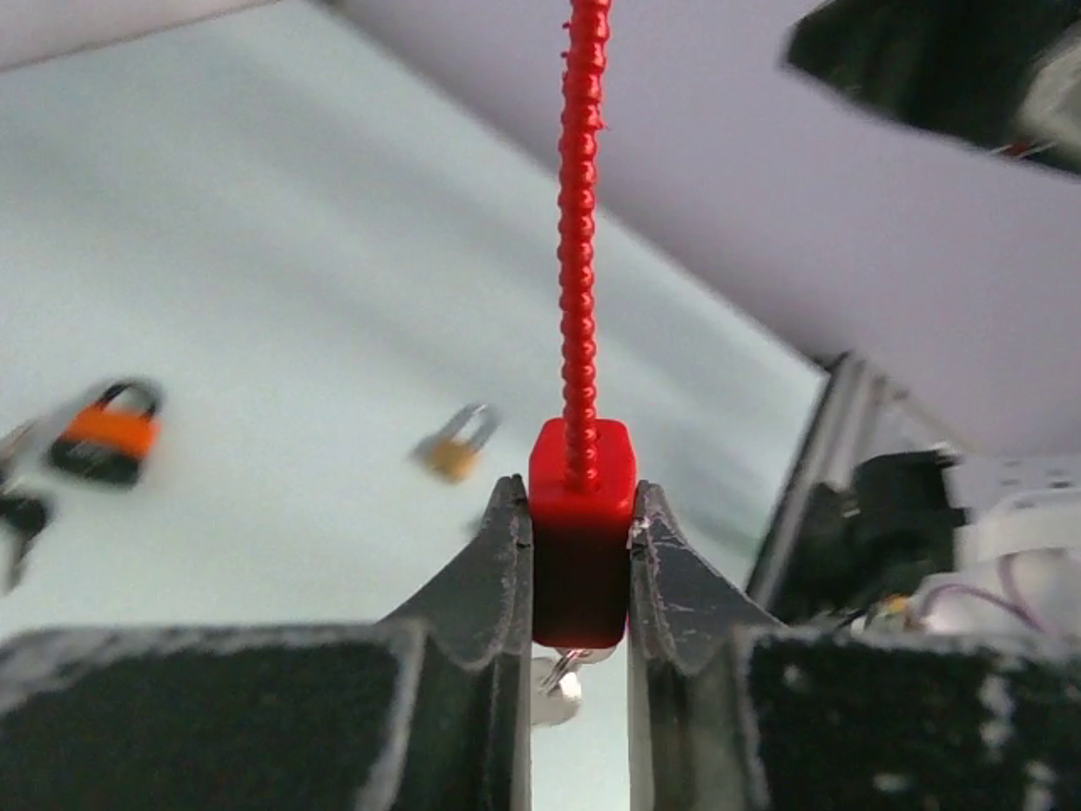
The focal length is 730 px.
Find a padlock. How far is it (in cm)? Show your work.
Pixel: (100, 451)
Opposite edges: (77, 414), (150, 449)
Apparent size = √((150 − 77)² + (449 − 414)²) = 81 px
Real size ≈ 4.4 cm
Distance = focal length × real size ÷ apparent size = 730 × 4.4 ÷ 81 = 39.7 cm
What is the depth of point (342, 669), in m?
0.03
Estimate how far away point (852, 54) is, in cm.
22.8
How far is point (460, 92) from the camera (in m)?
0.83
